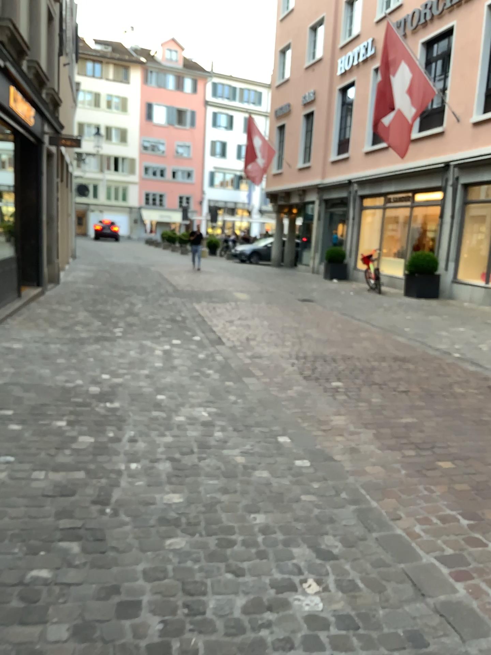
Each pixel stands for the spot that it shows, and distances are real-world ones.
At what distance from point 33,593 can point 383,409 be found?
3.13 meters

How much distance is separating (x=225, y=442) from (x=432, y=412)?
71.9 inches

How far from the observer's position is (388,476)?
320cm

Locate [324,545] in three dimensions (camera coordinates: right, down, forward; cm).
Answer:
(36, 100, 244)

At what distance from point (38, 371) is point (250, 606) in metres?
3.48

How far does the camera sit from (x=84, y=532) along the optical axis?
94.6 inches

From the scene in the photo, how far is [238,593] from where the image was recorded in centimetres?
206

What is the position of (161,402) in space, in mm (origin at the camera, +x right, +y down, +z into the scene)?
(-657, 641, 4332)

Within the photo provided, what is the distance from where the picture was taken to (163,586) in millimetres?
2074

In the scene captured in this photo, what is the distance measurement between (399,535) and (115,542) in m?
1.29

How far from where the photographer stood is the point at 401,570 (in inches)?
90.4

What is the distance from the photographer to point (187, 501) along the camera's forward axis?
2748mm

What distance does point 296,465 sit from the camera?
10.9 feet

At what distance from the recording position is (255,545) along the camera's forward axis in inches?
94.2

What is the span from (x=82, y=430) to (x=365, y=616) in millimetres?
2243

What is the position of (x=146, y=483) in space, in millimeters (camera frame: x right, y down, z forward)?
(-523, 865, 2916)

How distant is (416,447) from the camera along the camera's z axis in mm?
3643
